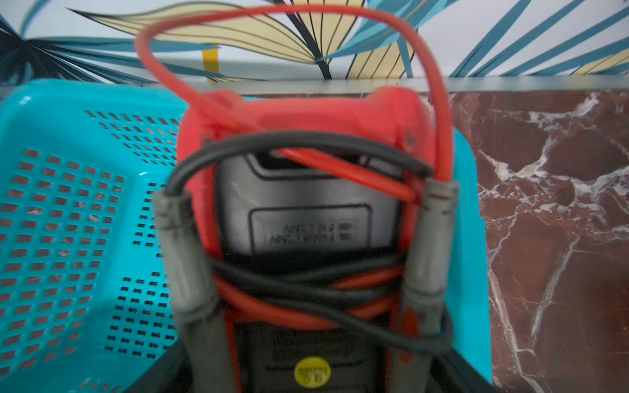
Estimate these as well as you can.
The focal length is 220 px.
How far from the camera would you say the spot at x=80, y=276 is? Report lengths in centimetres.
21.2 cm.

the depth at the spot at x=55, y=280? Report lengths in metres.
0.196 m.

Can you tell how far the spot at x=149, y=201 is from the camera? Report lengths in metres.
0.253 m.

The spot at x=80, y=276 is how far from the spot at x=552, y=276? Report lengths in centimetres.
47.1 cm.

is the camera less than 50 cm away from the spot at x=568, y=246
Yep.

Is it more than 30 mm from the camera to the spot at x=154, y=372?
Yep.

